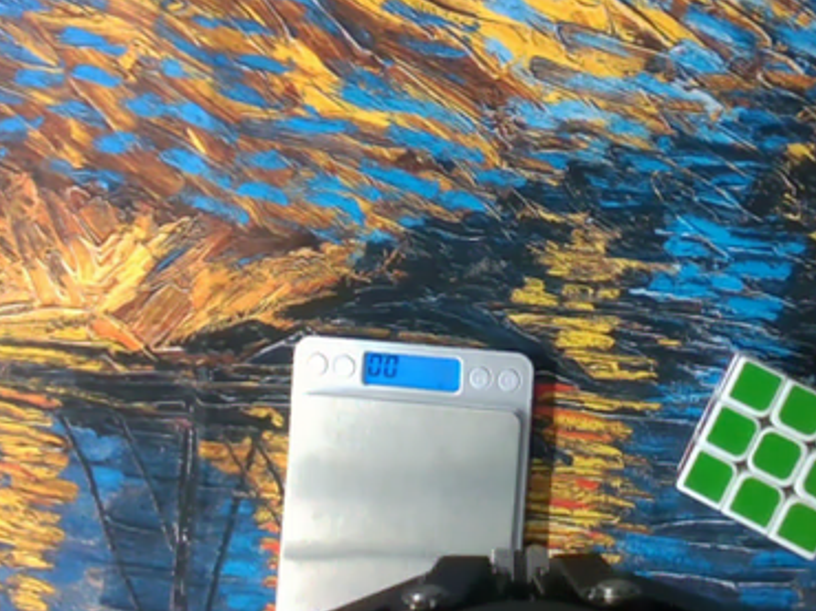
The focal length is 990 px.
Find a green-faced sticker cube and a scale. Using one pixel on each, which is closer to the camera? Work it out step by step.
Green-faced sticker cube: at (784, 442), depth ~ 36.0 cm
Scale: at (411, 411), depth ~ 42.2 cm
Depths: 36.0 < 42.2
Closer: green-faced sticker cube
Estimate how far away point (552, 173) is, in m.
0.426
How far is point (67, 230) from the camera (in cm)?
45.8
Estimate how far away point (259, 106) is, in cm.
44.5
